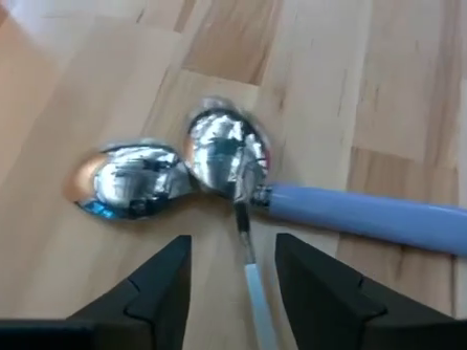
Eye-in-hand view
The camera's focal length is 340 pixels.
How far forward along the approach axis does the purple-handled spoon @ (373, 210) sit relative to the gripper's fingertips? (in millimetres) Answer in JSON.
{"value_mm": 18}
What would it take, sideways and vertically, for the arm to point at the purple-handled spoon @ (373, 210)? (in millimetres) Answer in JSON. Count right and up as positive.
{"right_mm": 51, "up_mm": 7}
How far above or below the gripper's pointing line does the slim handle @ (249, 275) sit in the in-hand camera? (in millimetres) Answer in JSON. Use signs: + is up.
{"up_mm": -15}
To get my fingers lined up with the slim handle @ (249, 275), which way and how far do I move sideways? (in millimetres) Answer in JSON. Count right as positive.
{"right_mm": 5}
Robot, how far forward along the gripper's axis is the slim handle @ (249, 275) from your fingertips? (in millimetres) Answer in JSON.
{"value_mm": 9}
